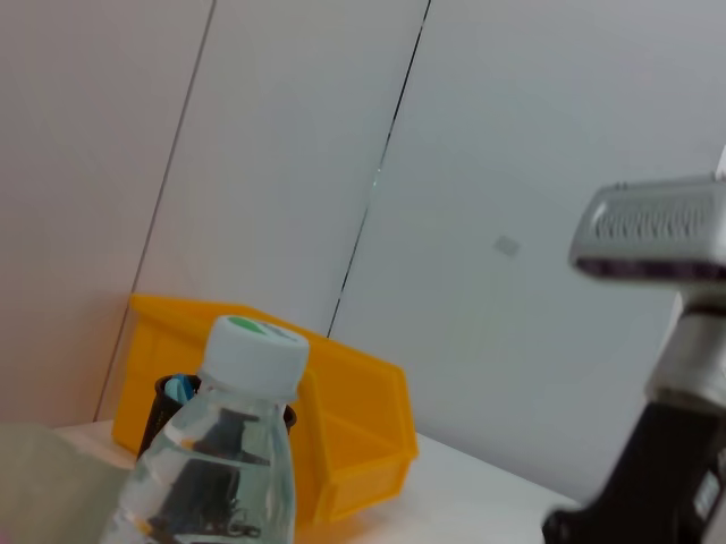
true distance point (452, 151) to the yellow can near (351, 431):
467 mm.
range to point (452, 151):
917 mm.
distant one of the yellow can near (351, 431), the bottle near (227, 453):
The yellow can.
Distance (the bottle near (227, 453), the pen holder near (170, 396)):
199 mm.
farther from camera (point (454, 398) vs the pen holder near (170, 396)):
Point (454, 398).
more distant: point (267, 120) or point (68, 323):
Point (267, 120).
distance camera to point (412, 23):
908 mm.
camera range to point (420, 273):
929 mm.
